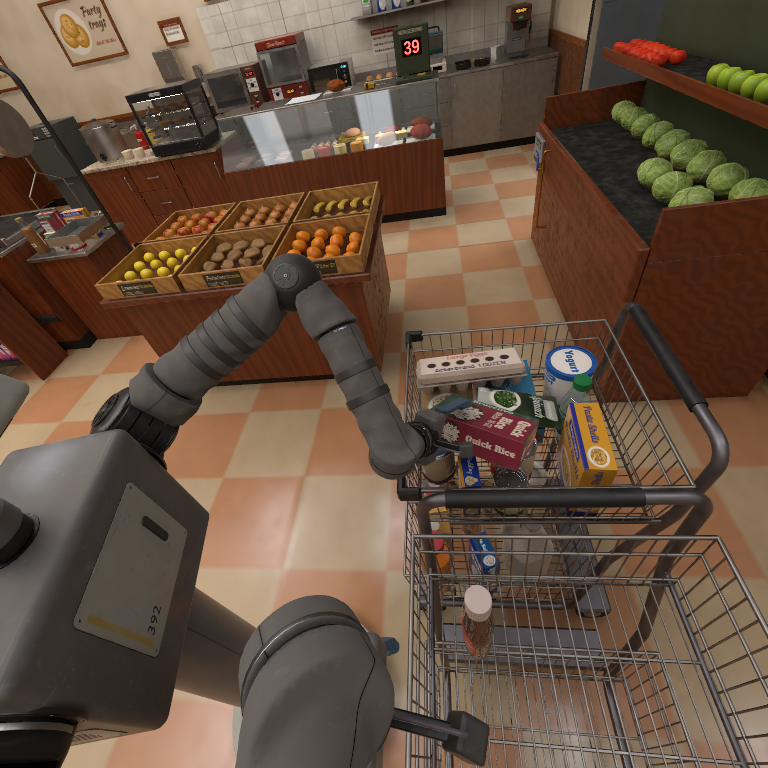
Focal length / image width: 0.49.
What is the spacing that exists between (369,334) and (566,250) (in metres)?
1.352

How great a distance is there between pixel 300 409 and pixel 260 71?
488.0cm

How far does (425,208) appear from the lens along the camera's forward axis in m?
3.872

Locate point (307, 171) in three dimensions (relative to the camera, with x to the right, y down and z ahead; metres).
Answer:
(-0.726, -2.016, 3.708)

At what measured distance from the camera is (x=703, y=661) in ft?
2.226

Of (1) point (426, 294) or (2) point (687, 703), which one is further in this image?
(1) point (426, 294)

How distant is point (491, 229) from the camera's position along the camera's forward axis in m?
3.581

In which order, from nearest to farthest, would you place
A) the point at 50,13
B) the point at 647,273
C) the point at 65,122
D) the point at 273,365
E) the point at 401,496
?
the point at 401,496
the point at 647,273
the point at 273,365
the point at 50,13
the point at 65,122

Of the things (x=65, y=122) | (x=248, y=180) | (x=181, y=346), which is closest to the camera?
(x=181, y=346)

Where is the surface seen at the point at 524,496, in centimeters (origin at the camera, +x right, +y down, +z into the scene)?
(23.8, 19.0, 66.2)

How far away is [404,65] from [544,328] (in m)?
2.773

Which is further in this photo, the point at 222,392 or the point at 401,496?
the point at 222,392

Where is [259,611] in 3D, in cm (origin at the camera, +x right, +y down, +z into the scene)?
(-50.6, 92.4, 158.8)

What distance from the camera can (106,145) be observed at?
3.951 m

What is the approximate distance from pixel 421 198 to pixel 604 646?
3684 mm

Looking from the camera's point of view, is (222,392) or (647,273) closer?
(647,273)

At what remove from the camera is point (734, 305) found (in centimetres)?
157.6

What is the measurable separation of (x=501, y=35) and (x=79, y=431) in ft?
19.928

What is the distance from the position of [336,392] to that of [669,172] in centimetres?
195.1

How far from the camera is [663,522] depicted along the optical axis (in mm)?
846

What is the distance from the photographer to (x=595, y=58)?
12.086 ft

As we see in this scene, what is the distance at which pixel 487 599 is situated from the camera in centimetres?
60.7

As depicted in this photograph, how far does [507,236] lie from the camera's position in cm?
344.1
